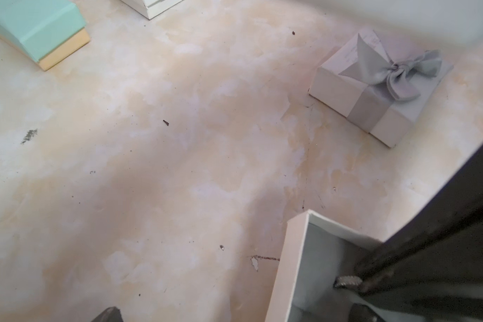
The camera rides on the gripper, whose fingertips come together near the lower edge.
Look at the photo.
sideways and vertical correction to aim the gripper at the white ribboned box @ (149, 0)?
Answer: left by 7.8 cm / up by 13.5 cm
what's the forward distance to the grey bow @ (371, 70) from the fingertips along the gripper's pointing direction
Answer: around 11.6 cm
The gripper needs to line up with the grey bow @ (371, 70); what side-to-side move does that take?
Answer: right by 9.5 cm
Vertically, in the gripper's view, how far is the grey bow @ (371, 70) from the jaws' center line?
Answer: up by 8.2 cm
